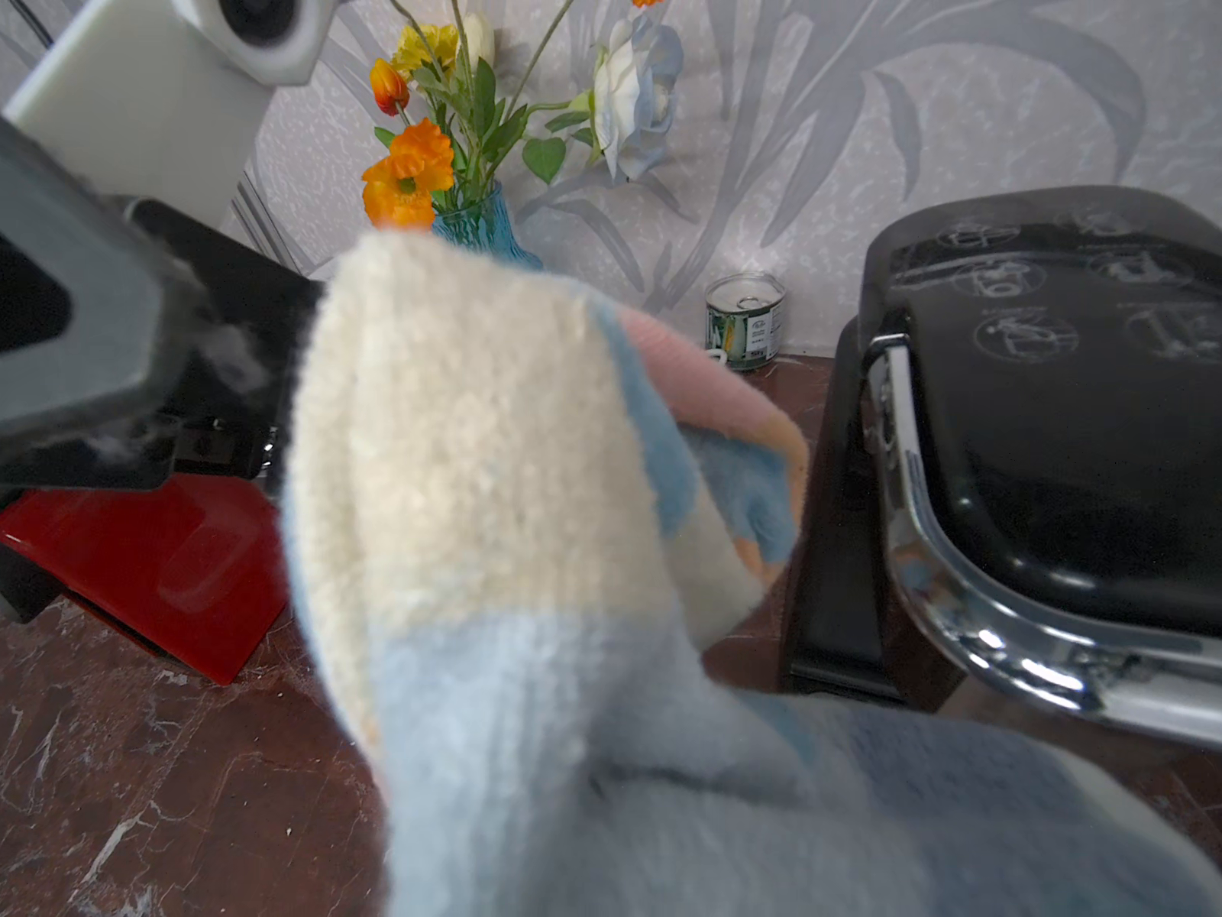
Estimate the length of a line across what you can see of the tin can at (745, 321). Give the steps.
Physical size: about 6.9 cm
Endpoints: (707, 321), (781, 321)
Size in the image = 781 - 707 = 74 px
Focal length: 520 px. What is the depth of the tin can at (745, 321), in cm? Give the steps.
Distance from the camera = focal length * physical size / size in the image = 520 * 6.9 / 74 = 48.5 cm
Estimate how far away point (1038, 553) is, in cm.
11.8
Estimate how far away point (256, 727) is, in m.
0.401
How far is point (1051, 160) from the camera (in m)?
0.388
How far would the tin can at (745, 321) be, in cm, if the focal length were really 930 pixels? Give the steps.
Distance from the camera = focal length * physical size / size in the image = 930 * 6.9 / 74 = 86.7 cm
